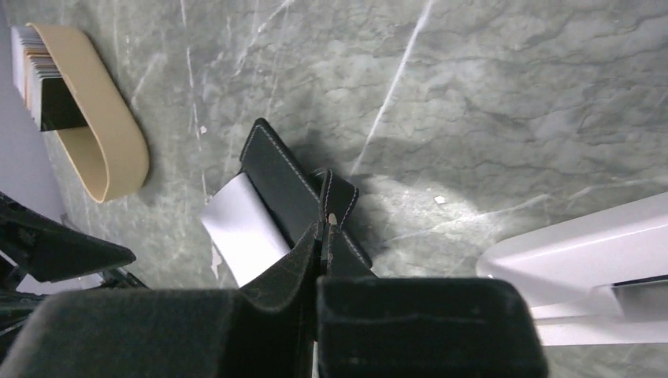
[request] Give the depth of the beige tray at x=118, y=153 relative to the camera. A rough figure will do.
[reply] ~0.32 m
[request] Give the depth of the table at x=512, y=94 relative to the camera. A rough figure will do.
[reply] ~0.14 m
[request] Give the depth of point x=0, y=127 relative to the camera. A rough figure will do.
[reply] ~0.57 m
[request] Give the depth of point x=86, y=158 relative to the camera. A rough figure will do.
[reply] ~0.39 m
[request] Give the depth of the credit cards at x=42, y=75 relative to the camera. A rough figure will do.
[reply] ~0.31 m
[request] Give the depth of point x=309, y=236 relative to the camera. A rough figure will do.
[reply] ~0.12 m
